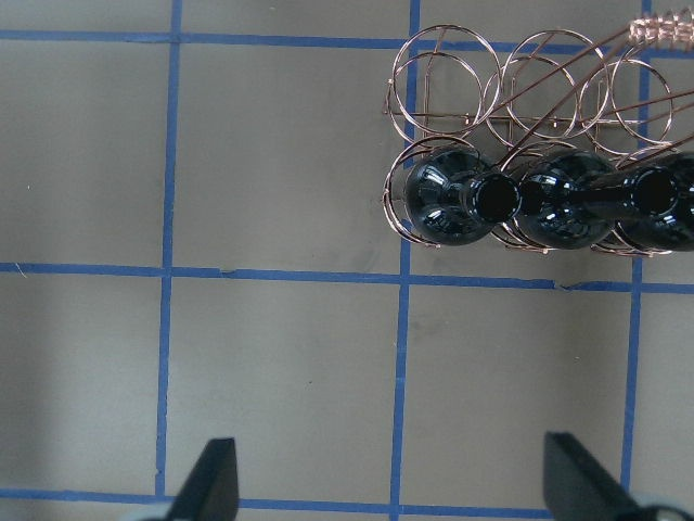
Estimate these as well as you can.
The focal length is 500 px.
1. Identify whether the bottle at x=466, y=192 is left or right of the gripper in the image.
Right.
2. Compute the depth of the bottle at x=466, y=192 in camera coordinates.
10.8 inches.
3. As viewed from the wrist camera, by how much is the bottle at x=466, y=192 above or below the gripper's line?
Up 3.2 inches.
